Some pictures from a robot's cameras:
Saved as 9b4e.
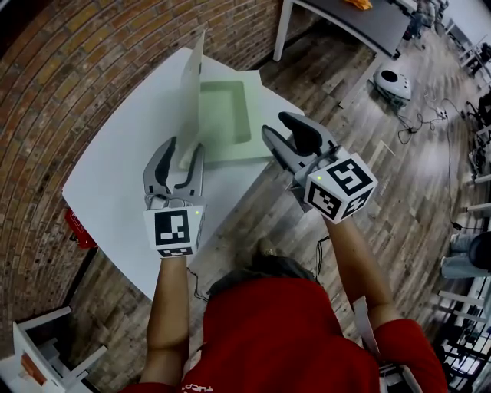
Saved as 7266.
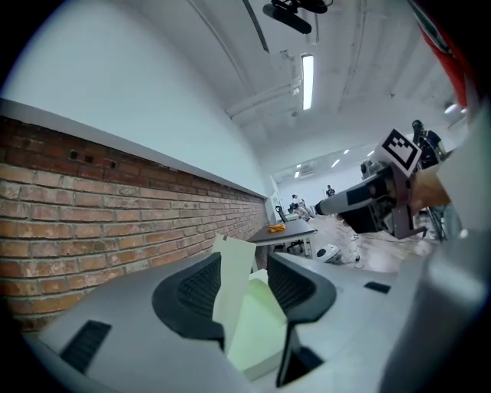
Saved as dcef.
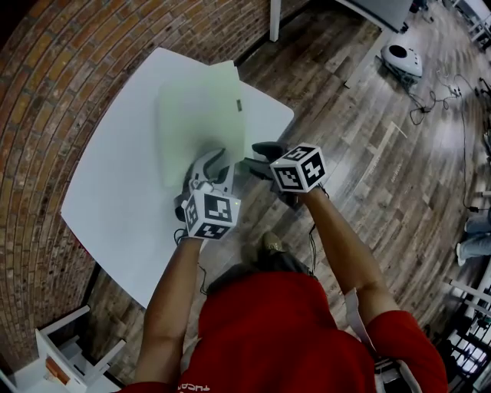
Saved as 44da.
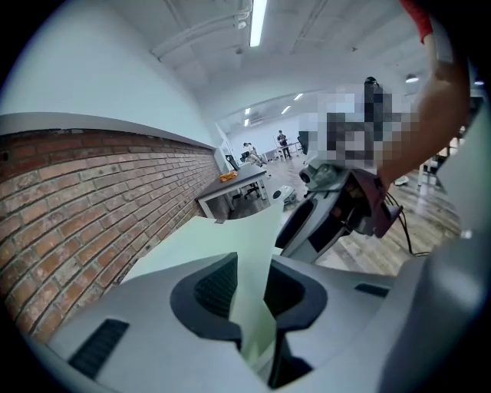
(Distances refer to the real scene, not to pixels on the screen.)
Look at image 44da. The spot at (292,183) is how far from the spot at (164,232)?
2.58 metres.
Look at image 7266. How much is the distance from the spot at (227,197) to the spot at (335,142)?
3.39 metres.
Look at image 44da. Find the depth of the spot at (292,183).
2.58 metres.
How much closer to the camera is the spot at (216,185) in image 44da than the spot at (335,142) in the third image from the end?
1.15 metres.
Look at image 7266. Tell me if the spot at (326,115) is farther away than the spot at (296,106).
Yes.
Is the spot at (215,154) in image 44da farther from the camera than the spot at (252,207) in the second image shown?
Yes.
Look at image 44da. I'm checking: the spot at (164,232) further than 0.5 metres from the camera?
Yes.
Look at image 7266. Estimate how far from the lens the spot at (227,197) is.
1.31 metres.
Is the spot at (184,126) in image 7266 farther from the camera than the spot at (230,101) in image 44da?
No.
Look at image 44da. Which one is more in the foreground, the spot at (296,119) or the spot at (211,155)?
The spot at (211,155).
